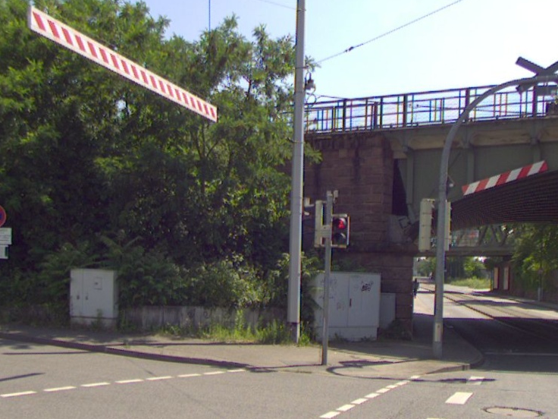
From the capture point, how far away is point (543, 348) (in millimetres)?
21192

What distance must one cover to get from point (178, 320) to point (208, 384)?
6.87 m

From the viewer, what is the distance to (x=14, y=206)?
18995mm

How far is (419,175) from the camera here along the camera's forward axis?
22745 millimetres

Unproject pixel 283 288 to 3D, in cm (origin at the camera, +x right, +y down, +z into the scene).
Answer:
(10, 194, 1933)

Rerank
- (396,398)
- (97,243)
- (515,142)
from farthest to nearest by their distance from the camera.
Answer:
1. (515,142)
2. (97,243)
3. (396,398)

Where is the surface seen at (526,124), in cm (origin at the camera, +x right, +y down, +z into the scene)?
(645, -210, 2085)

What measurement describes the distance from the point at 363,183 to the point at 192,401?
14.1m

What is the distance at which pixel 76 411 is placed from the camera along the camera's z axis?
8.15 meters

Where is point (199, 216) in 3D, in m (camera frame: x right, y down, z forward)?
(-2.14, 0.19, 19.76)

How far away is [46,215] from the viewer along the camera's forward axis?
1993cm

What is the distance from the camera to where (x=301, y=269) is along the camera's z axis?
19678mm

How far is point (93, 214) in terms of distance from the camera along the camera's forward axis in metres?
19.9

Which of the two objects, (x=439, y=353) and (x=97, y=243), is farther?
(x=97, y=243)

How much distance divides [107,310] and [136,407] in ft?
29.0

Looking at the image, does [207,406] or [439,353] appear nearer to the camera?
[207,406]

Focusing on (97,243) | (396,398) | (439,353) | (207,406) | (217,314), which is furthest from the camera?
(97,243)

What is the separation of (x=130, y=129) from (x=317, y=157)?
210 inches

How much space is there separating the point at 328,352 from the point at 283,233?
7.03 m

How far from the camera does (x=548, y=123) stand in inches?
812

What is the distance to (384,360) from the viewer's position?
1616cm

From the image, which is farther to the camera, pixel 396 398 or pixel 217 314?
pixel 217 314

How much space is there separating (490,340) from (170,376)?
15114 mm
